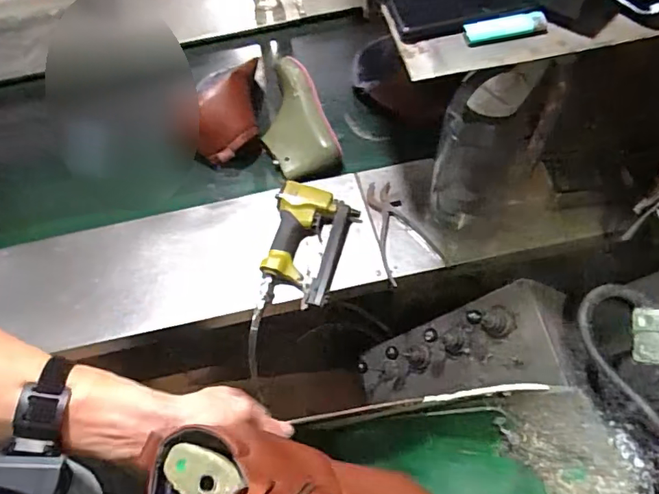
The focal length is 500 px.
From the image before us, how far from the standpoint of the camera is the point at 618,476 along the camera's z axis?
560 mm

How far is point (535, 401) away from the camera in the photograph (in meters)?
0.614

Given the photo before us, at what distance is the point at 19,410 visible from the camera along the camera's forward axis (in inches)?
15.27

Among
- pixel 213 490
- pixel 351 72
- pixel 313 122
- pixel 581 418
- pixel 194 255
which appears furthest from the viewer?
pixel 351 72

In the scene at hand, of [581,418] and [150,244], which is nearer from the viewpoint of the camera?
[581,418]

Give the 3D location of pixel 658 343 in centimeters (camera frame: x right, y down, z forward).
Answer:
(28.1, 8.3, 44.8)

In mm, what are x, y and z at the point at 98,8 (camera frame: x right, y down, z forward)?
(-579, -600, 1240)

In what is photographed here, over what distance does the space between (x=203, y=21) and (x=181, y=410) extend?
1025mm

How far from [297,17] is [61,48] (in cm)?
58.4

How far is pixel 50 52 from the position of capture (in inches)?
47.60

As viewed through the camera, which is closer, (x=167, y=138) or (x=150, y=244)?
(x=150, y=244)

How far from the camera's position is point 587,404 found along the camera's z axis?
1.916ft

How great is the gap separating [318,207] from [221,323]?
0.251 metres

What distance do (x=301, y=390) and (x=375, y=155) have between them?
0.505 meters

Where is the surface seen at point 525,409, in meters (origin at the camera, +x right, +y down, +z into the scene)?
(0.235, 0.195, 0.619)

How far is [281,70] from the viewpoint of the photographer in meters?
1.008

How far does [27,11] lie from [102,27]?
19.7cm

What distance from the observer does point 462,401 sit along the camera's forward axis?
650 mm

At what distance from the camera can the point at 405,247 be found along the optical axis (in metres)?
0.860

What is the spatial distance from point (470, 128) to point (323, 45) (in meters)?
0.489

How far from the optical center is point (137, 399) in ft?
1.387

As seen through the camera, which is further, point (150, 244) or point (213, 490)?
point (150, 244)

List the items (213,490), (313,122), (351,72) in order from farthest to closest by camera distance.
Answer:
(351,72), (313,122), (213,490)
